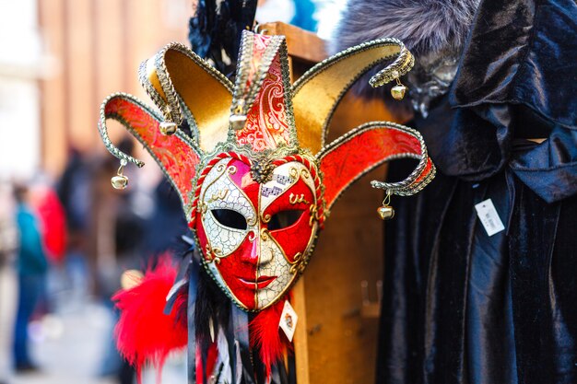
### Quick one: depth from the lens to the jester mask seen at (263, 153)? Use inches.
40.1in

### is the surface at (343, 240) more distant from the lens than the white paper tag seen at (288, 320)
yep

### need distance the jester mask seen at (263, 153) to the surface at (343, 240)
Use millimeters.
323mm

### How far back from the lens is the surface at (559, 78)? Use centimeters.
103.6cm

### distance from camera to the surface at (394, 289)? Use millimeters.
1221mm

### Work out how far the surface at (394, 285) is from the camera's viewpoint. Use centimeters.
122.0cm

